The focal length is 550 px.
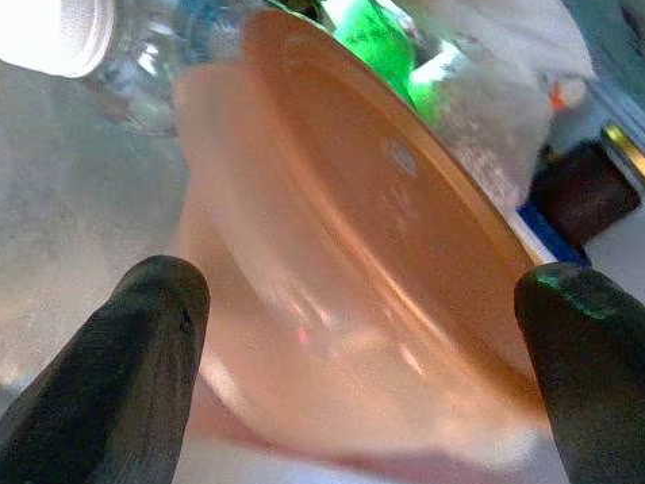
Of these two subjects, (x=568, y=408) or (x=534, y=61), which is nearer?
(x=568, y=408)

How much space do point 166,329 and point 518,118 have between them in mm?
359

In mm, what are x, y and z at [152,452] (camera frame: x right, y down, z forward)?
(-22, 27, 70)

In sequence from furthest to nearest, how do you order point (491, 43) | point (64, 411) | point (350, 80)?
point (491, 43), point (350, 80), point (64, 411)

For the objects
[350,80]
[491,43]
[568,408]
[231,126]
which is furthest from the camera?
[491,43]

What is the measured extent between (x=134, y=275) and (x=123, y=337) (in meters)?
0.021

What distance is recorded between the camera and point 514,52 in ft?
1.240

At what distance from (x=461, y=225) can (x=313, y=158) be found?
99mm

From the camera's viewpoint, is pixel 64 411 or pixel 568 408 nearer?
pixel 64 411

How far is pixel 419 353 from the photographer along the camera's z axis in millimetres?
96

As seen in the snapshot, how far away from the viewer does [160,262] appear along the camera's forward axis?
0.092m

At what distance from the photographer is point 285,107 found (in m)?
0.108

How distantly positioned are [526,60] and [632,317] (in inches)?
13.76

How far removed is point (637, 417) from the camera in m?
0.067

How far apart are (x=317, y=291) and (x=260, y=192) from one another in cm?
2.1

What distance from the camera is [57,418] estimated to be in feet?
0.192

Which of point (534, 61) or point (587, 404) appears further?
point (534, 61)

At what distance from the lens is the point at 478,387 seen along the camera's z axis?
98 mm

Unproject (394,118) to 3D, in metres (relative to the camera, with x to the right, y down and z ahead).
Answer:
(0.025, -0.043, 0.197)

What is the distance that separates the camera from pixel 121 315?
7.5cm

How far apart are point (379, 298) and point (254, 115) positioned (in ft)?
0.132

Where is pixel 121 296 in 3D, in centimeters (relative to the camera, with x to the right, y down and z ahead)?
(-3.0, 0.8, 8.1)

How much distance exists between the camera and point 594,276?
8.9 centimetres
